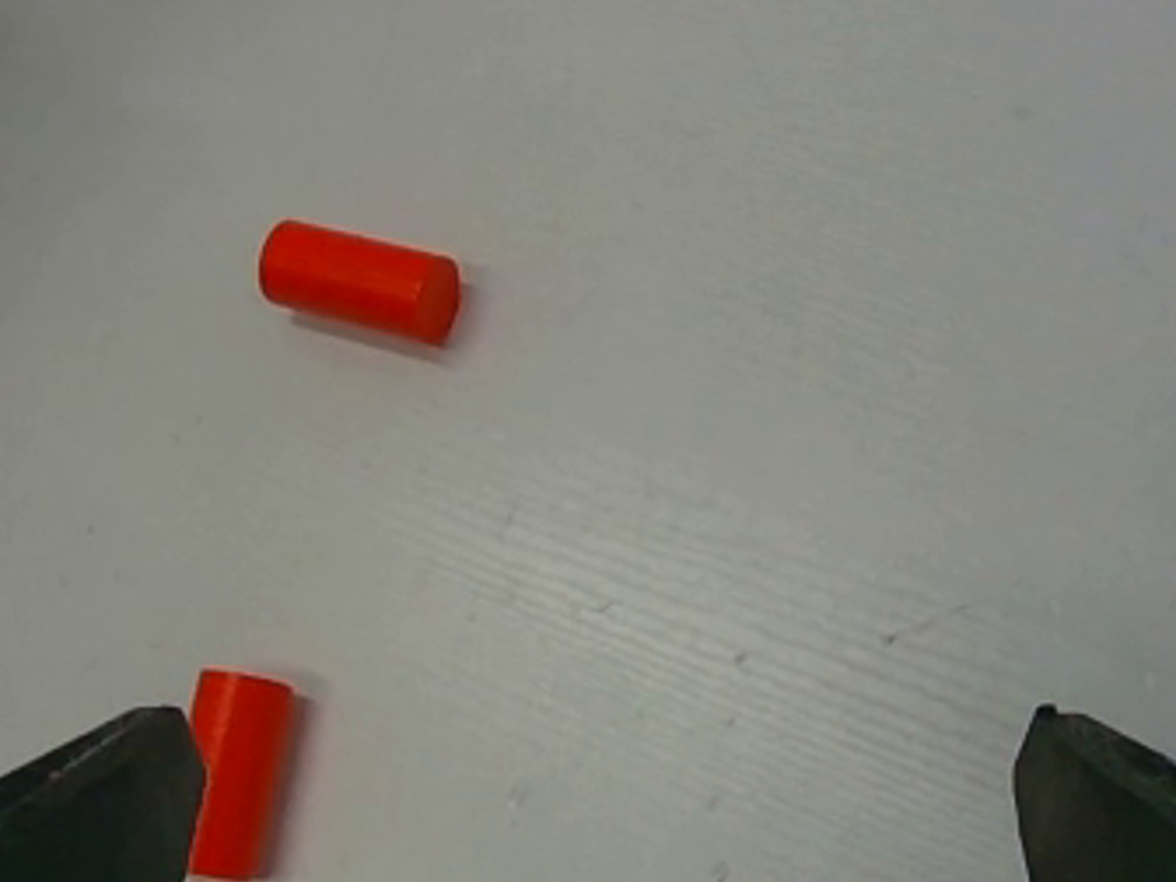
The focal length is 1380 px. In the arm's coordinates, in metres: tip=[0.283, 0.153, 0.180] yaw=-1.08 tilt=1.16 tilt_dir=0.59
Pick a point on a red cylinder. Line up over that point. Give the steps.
Red cylinder: at (341, 274)
Going straight down, the gripper lands at: (786, 857)
Offset right in the image ≈ -0.107 m
Offset up in the image ≈ 0.149 m
Image right, in the arm's axes = (cos(yaw), sin(yaw)) = (cos(-1.08), sin(-1.08)) = (0.471, -0.882)
Image up, in the arm's axes = (-sin(yaw), cos(yaw)) = (0.882, 0.471)
Move = offset right × image right + offset up × image up = -0.107 × (0.471, -0.882) + 0.149 × (0.882, 0.471) = (0.081, 0.165) m
New position = tip + move = (0.283, 0.153) + (0.081, 0.165) = (0.364, 0.318) m
Length of the move = √(0.081² + 0.165²) = 0.184 m
Lined up before moving (within 0.02 m)? 0.184 ≥ 0.02, so no
